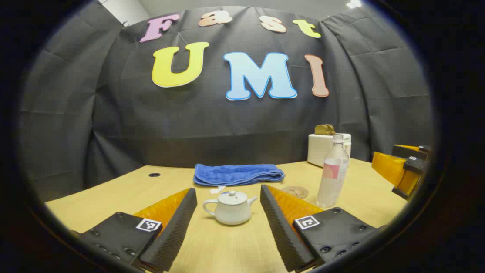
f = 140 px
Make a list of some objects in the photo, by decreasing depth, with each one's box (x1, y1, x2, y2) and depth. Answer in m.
colorful letter cutout: [152, 42, 209, 88], 0.695 m
colorful letter cutout: [224, 52, 297, 100], 0.686 m
colorful letter cutout: [304, 54, 330, 97], 0.683 m
white toaster: [307, 133, 351, 167], 0.545 m
blue towel: [193, 164, 285, 186], 0.536 m
round wooden coaster: [282, 186, 309, 199], 0.340 m
white teapot: [203, 191, 257, 225], 0.236 m
clear plastic bottle: [316, 134, 349, 209], 0.223 m

